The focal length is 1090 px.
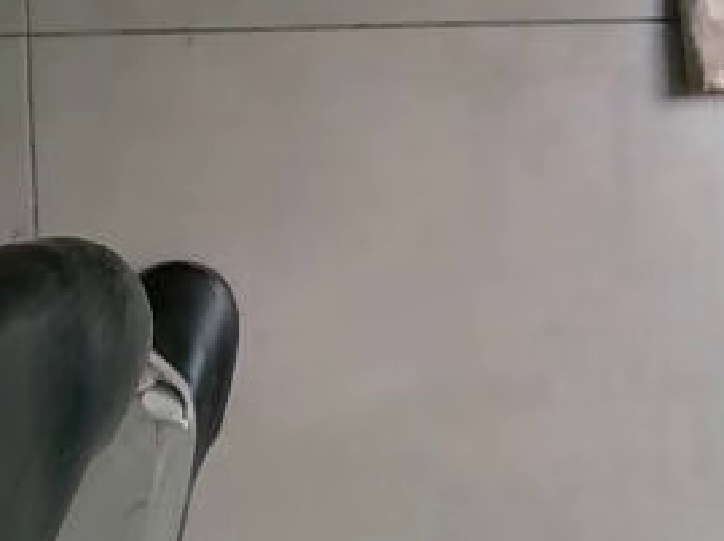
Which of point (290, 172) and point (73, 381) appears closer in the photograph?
point (73, 381)

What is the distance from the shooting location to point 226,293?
623 millimetres

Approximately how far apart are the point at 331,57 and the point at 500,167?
0.117m

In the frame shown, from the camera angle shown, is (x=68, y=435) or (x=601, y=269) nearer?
(x=68, y=435)

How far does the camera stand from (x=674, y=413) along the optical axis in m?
0.649

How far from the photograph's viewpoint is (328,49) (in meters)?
0.616

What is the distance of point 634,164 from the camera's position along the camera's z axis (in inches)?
24.91

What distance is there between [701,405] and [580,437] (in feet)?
0.248

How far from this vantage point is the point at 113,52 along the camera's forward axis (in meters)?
0.612

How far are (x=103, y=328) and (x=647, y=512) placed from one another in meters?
0.608

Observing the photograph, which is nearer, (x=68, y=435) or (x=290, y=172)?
(x=68, y=435)

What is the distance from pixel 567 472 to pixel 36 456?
595 millimetres

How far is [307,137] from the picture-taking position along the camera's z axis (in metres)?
0.621

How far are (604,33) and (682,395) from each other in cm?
22.0

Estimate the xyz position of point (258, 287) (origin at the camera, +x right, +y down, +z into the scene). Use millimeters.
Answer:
(-60, 10, 629)

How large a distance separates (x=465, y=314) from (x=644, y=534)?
6.84 inches

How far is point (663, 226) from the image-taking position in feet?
2.091

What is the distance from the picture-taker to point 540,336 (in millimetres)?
640

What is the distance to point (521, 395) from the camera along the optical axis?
64.3 centimetres

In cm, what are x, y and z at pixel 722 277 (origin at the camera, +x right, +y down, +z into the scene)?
(21.5, 0.3, 64.3)

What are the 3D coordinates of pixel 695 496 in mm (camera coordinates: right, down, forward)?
(202, 136, 656)
